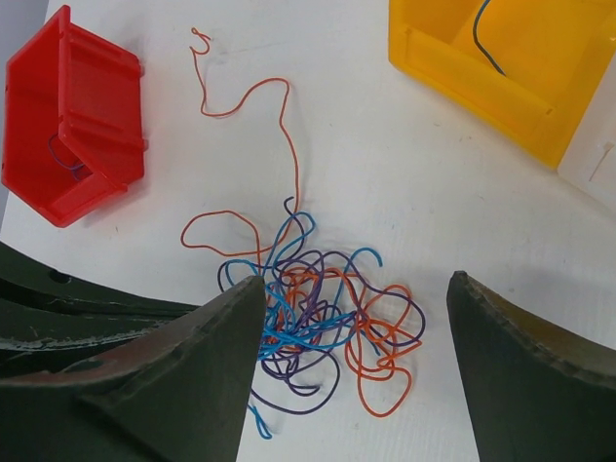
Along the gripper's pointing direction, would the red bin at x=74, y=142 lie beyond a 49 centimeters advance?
no

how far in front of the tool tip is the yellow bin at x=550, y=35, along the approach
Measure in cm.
15 centimeters

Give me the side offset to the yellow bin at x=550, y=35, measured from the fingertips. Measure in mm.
108 millimeters right

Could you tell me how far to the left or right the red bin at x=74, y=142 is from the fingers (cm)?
24 centimeters left

